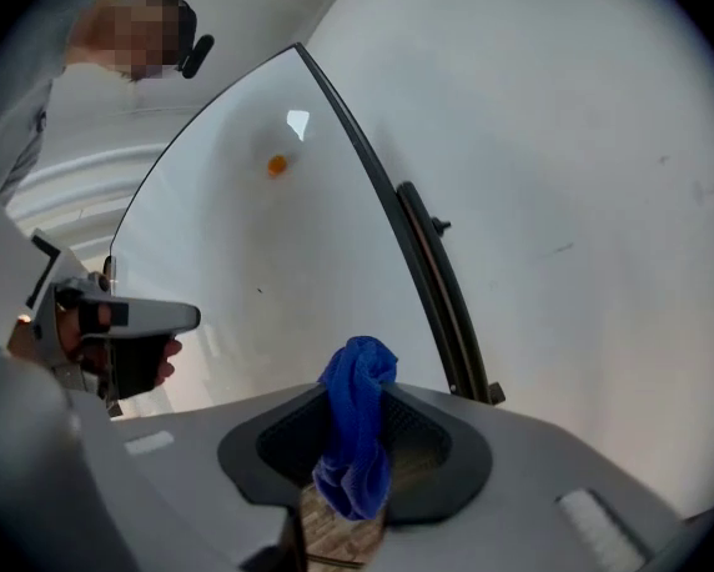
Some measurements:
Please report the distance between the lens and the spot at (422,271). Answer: It's roughly 19.2 cm from the lens.
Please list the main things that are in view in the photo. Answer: The photo shows a cloth held in a gripper, a glossy white surface with an orange spot and a dark edge, a person with a blurred face, and a second hand-held device on the left.
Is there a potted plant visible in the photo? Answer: No, there is no potted plant visible in the photo.
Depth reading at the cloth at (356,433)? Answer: It's about 8.7 cm away.
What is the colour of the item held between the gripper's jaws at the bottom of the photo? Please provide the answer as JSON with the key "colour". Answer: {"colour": "blue"}
